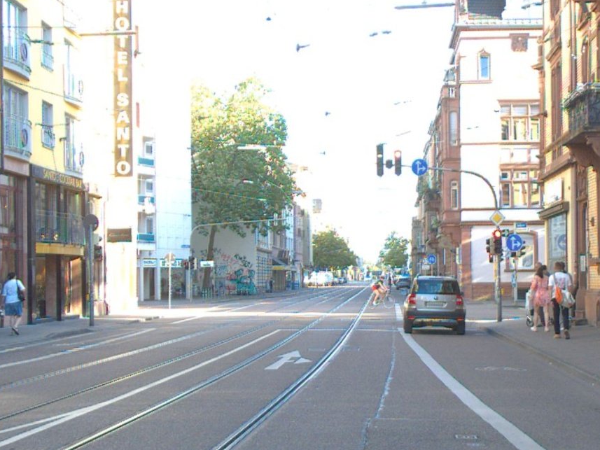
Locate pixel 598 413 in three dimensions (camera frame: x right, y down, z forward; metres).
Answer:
(3.56, 2.14, 13.26)

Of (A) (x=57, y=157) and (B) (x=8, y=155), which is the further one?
(A) (x=57, y=157)

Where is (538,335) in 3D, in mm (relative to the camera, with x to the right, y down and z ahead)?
(5575, 2471, 26160)

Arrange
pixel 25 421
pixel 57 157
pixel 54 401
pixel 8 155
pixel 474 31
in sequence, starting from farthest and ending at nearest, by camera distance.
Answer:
pixel 474 31, pixel 57 157, pixel 8 155, pixel 54 401, pixel 25 421

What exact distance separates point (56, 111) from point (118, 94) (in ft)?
24.9

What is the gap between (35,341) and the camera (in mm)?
32121

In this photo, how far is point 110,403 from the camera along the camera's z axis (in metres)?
15.8

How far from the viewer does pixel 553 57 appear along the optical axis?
36165 mm

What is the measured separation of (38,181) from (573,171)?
748 inches

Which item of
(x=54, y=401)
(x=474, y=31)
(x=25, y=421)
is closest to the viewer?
(x=25, y=421)

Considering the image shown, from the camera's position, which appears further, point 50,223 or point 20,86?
point 50,223

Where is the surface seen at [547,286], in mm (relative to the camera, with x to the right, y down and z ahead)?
(6633, 1565, 29987)

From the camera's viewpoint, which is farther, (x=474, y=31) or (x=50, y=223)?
(x=474, y=31)

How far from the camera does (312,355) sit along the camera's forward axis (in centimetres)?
2288

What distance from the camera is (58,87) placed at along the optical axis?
43.4 meters

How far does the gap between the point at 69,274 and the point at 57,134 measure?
20.1ft

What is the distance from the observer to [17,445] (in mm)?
12068

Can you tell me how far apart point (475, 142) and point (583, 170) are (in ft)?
134

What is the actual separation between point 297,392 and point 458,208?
59.1 m

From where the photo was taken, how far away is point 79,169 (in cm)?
4507

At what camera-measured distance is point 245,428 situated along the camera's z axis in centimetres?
1265

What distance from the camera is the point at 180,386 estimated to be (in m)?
17.6

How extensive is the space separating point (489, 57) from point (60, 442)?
63.9 metres
